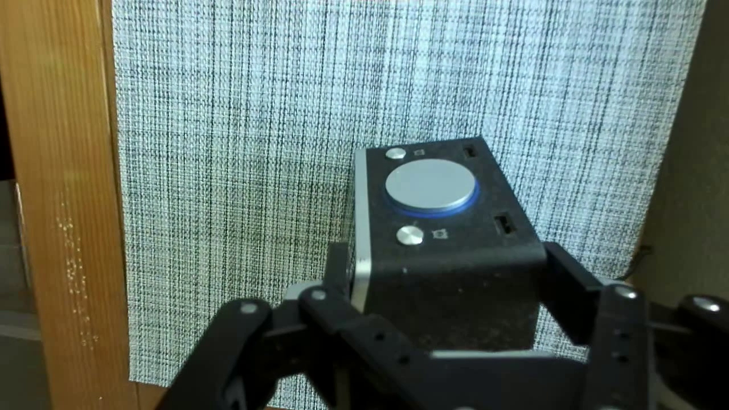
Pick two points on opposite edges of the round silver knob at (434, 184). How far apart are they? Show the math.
True span ≈ 3.7 cm
Edges: (386, 179), (474, 189)
Apparent span = √((474 − 386)² + (189 − 179)²) = 89 px
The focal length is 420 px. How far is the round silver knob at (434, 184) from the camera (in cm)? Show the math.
Distance = focal length × true span / apparent span = 420 × 3.7 / 89 = 17.5 cm
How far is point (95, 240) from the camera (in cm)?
29.9
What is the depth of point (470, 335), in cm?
15.9
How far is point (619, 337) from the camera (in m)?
0.092
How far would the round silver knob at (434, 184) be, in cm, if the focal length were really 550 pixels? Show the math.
Distance = focal length × true span / apparent span = 550 × 3.7 / 89 = 22.9 cm
